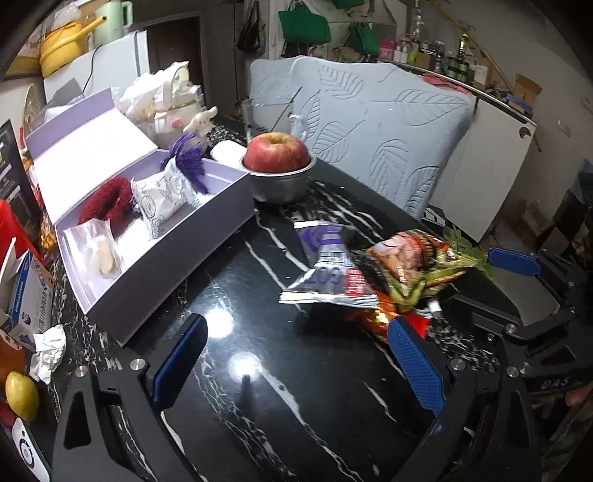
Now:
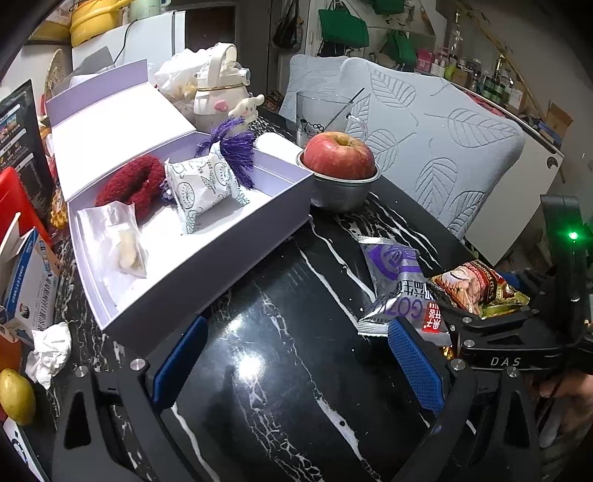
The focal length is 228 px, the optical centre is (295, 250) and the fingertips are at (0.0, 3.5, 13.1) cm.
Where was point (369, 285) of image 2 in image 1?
[307, 264]
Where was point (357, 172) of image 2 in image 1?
[289, 165]
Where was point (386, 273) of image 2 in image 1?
[315, 250]
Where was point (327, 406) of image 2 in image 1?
[267, 372]
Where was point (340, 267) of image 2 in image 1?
[280, 251]
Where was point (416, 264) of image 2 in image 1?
[337, 237]
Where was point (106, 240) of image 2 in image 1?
[87, 250]
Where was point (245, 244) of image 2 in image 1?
[193, 240]
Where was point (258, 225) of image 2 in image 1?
[202, 223]
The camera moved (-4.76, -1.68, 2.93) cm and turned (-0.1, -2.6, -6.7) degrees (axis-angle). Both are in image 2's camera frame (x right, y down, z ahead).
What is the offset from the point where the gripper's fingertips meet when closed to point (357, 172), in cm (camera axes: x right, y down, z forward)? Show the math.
Same point in image 1: (289, 165)
Lens distortion: too large to triangulate
Depth ≈ 21.2 cm
Right of the camera ≈ 6.2 cm
Down from the camera ≈ -7.8 cm
From the fingertips = (right, down, depth) − fingertips = (6.2, -7.8, 21.2) − (0.0, 3.5, 13.1) = (6.2, -11.3, 8.1) cm
Is that point where the fingertips would close? no
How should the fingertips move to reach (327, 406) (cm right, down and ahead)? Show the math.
Same point in image 1: (267, 372)
Lens distortion: too large to triangulate
Depth ≈ 13.0 cm
Right of the camera ≈ 2.2 cm
Down from the camera ≈ 10.7 cm
From the fingertips = (right, down, depth) − fingertips = (2.2, 10.7, 13.0) − (0.0, 3.5, 13.1) = (2.2, 7.2, -0.1) cm
Is that point where the fingertips would close? no
